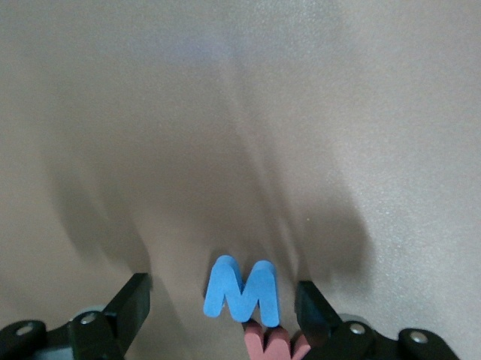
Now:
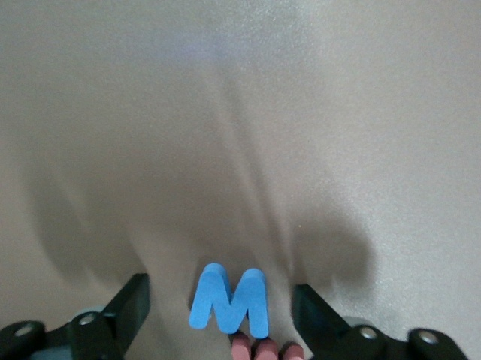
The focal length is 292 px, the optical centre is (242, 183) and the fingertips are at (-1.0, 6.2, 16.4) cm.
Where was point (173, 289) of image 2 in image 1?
[188, 279]
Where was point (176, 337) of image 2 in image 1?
[193, 325]
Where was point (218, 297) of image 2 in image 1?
[230, 288]
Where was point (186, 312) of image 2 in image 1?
[201, 301]
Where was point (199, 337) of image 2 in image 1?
[214, 324]
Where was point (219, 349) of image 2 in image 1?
[233, 336]
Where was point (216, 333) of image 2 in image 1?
[229, 321]
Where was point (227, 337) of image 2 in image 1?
[240, 325]
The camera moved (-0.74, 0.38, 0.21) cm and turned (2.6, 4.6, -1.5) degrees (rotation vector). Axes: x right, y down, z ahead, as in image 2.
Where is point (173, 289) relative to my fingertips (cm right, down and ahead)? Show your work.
Match in image 1: (188, 279)
Lens distortion: small
Without the rotation = (188, 279) rotated by (-2.6, -4.6, 1.5) degrees = (159, 294)
Disparity in x = 159 - 173 = -14 px
Pixels from centre = 159 - 242 = -83 px
Depth = (focal length * move right - pixels from centre * move ahead) / disparity = (292 * (-0.74) - (-83) * 0.21) / (-14) = (-216.08 - (-17.43)) / (-14) = -198.65 / (-14) = 14.2 cm
Right of the camera = (x - centre x) * depth / focal length = (173 - 242) * 14.2 / 292 = -3.4 cm
Down from the camera = (y - centre y) * depth / focal length = (289 - 183) * 14.2 / 292 = 5.2 cm
From the fingertips = (right, down, depth) - fingertips = (-3.4, 5.2, 14.2) - (-1.0, 6.2, 16.4) = (-2.4, -1.0, -2.2) cm
Between the fingers? maybe
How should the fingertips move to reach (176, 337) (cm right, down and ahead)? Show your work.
Match in image 1: (193, 325)
Lens distortion: small
Without the rotation = (193, 325) rotated by (-2.6, -4.6, 1.5) degrees = (163, 343)
Disparity in x = 163 - 176 = -13 px
Pixels from centre = 163 - 242 = -79 px
Depth = (focal length * move right - pixels from centre * move ahead) / disparity = (292 * (-0.74) - (-79) * 0.21) / (-13) = (-216.08 - (-16.59)) / (-13) = -199.49 / (-13) = 15.3 cm
Right of the camera = (x - centre x) * depth / focal length = (176 - 242) * 15.3 / 292 = -3.5 cm
Down from the camera = (y - centre y) * depth / focal length = (337 - 183) * 15.3 / 292 = 8.1 cm
From the fingertips = (right, down, depth) - fingertips = (-3.5, 8.1, 15.3) - (-1.0, 6.2, 16.4) = (-2.5, 1.9, -1.1) cm
Between the fingers? no
